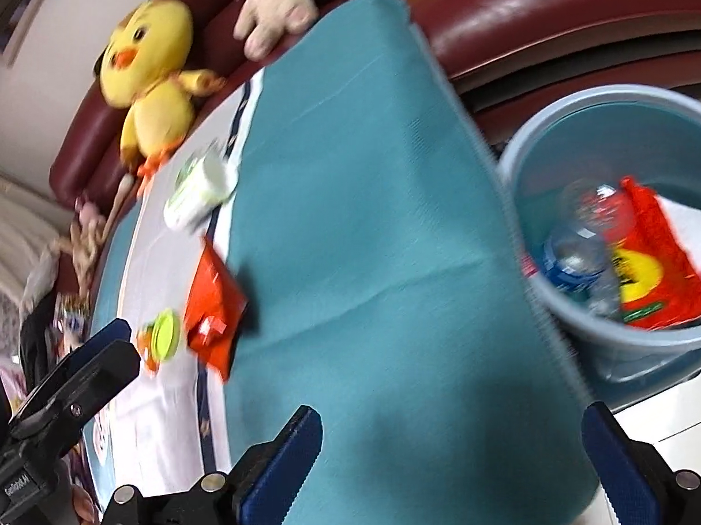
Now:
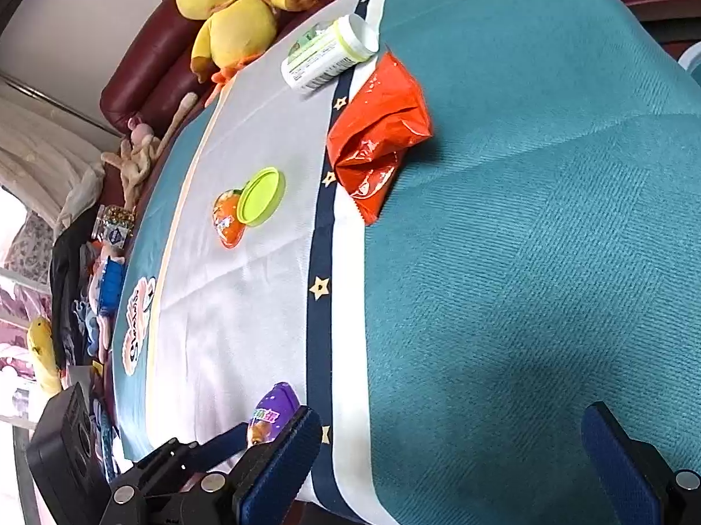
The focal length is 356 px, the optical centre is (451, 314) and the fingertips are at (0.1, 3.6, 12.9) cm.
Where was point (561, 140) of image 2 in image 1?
[329, 318]
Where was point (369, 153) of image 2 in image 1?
[205, 339]
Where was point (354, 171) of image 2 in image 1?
[201, 350]
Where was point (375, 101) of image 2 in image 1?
[199, 297]
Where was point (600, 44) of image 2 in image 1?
[379, 188]
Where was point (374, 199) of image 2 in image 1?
[221, 365]
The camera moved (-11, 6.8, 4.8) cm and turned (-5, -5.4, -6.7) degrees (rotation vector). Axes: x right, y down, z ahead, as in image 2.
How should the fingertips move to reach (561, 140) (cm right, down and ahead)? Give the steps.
Same point in image 1: (329, 318)
Lens distortion: too large to triangulate
Depth ≈ 16.4 cm
Right of the camera ≈ 5.7 cm
Down from the camera ≈ -9.1 cm
From the fingertips = (right, down, depth) − fingertips = (5.7, -9.1, 16.4) − (0.1, 3.6, 12.9) = (5.6, -12.7, 3.5) cm
Would closing now pinch that exact spot? no
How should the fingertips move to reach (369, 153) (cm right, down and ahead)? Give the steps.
Same point in image 1: (205, 339)
Lens distortion: too large to triangulate
Depth ≈ 17.8 cm
Right of the camera ≈ -4.6 cm
Down from the camera ≈ -8.9 cm
From the fingertips = (right, down, depth) − fingertips = (-4.6, -8.9, 17.8) − (0.1, 3.6, 12.9) = (-4.7, -12.5, 4.9) cm
Would closing now pinch that exact spot? no
